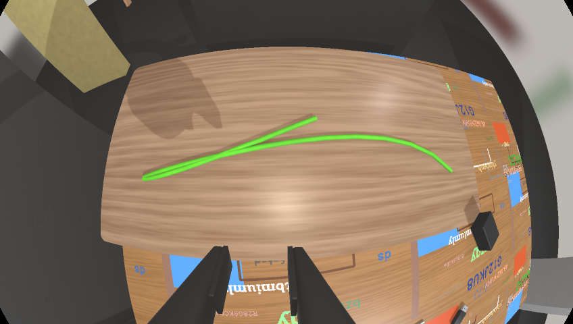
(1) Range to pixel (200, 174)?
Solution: 0.200 m.
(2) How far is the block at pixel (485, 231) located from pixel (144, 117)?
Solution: 0.487 m.
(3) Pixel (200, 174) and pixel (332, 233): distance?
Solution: 0.150 m.
